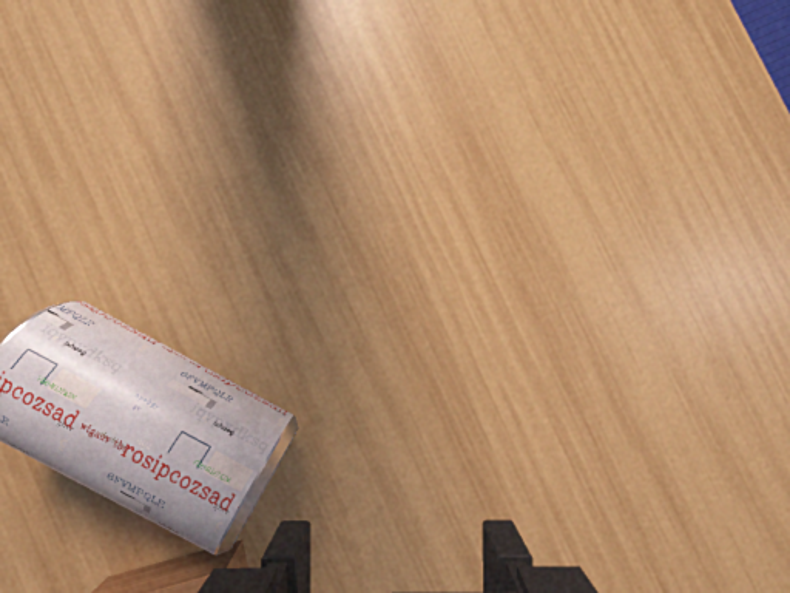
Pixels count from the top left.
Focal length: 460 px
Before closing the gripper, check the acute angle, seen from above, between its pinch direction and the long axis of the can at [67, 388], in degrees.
29
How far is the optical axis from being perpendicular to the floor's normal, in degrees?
83
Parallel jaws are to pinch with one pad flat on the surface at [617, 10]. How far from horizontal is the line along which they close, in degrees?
90
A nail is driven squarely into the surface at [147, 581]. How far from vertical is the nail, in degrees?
90
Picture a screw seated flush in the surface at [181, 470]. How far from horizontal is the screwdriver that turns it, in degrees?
87
